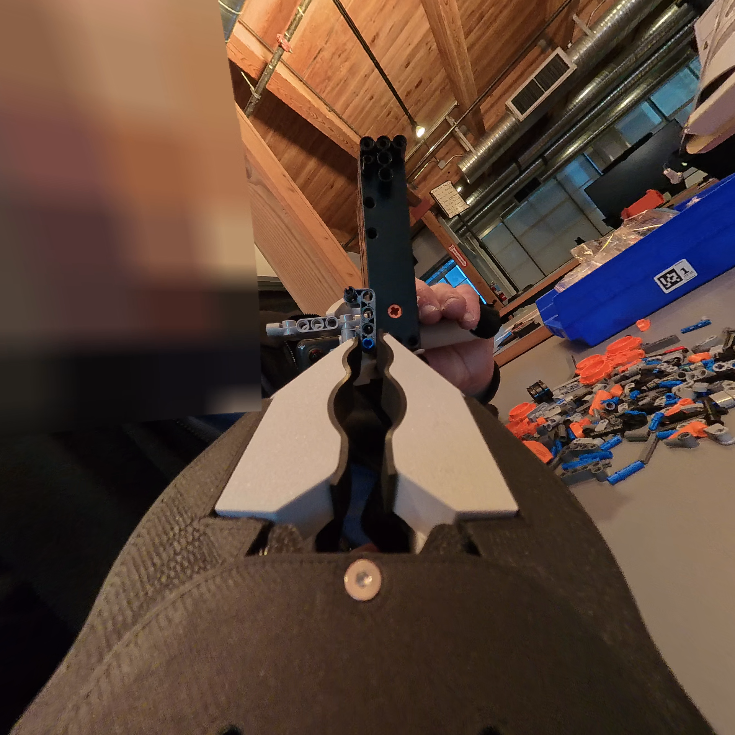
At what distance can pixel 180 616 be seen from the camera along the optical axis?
45mm

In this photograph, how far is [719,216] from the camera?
1.342ft

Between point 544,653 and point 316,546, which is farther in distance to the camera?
point 316,546

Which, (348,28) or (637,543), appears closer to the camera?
(637,543)

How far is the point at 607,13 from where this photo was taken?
3306 mm

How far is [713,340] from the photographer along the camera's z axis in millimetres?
280

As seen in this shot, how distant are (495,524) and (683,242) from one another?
58.8cm

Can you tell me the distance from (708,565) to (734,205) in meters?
0.518

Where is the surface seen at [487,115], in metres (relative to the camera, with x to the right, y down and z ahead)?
(1.669, -3.490, 4.276)

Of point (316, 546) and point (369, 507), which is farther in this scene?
point (369, 507)

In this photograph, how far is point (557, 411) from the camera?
13.98 inches

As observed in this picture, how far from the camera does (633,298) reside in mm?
462

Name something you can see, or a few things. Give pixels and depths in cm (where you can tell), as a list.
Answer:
- short grey beam [306, 324]: 17.5 cm
- blue pin [368, 343]
- grey table [656, 557]: 15.1 cm

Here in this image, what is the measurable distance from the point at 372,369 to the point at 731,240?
55.9cm

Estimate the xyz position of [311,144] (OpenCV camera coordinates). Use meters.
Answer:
(-0.603, -2.409, 3.337)

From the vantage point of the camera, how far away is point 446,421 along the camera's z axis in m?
0.086

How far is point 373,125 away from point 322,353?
14.420 feet

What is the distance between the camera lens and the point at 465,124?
14.007 feet
